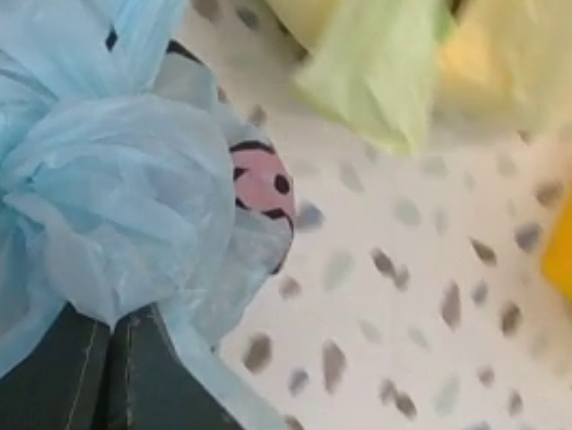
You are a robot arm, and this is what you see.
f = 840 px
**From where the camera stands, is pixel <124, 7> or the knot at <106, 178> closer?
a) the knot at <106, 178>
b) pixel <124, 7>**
a

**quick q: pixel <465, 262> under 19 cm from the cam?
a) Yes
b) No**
b

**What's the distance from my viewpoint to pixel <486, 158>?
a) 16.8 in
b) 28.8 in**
a

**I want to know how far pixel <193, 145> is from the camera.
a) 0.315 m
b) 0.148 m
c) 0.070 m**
b

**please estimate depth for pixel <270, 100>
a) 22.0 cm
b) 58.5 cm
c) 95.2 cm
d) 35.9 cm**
d

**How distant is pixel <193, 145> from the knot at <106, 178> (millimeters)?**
17 mm

